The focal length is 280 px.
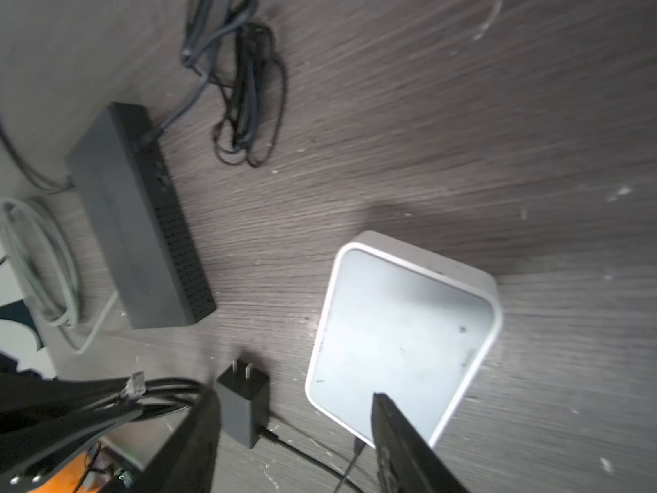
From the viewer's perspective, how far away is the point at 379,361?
0.140m

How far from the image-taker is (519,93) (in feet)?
0.360

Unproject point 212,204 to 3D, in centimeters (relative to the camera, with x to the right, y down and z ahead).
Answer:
(-8.4, -2.8, 19.1)

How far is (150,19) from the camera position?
170 mm

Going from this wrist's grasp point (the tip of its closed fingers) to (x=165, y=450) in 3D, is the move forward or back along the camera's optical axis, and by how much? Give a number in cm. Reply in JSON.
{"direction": "back", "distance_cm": 3.1}

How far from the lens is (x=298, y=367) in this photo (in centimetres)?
19.7

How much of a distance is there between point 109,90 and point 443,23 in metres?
0.246

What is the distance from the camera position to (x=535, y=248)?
12.1 cm

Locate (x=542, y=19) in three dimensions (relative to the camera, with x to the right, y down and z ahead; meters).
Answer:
(0.071, -0.071, 0.103)

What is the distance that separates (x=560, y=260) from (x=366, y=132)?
9.3 cm

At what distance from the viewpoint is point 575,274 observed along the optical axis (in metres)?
0.118

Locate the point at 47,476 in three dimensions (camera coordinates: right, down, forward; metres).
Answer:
(-0.176, 0.135, 0.150)

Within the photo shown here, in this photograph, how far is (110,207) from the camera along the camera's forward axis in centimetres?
20.7

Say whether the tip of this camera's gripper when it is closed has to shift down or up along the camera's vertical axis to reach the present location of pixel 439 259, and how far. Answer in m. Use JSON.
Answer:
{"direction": "up", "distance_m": 0.046}

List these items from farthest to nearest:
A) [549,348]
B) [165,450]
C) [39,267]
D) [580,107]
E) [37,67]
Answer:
[39,267]
[37,67]
[549,348]
[580,107]
[165,450]

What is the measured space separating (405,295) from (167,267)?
16.6 centimetres

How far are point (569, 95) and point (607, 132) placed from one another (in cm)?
1.6

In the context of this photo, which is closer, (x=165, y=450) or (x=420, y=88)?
(x=165, y=450)

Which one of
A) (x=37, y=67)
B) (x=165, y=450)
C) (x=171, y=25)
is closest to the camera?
(x=165, y=450)

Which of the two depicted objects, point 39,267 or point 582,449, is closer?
point 582,449

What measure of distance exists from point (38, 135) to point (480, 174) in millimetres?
436

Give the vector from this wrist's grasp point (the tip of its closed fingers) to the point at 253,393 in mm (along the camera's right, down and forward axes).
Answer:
(-44, 50, 104)

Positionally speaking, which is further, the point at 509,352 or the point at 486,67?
the point at 509,352

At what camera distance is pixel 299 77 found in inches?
5.55

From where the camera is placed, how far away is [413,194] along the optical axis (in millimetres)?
134

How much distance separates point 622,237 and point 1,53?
1.751 feet

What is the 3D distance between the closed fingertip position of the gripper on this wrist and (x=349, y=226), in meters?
0.088
